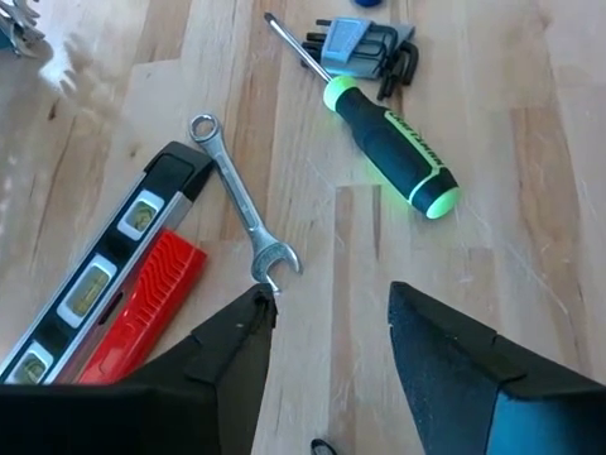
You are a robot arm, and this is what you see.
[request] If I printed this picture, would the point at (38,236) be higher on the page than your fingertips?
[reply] yes
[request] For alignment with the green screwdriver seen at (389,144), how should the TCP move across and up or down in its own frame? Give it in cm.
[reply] right: 4.0 / up: 2.3
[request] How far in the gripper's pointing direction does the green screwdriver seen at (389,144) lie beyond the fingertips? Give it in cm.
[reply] 13.3
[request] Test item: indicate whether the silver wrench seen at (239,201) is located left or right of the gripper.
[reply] left
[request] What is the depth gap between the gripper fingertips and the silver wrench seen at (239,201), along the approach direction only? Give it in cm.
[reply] 15.7
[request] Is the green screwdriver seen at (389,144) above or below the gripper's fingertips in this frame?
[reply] above
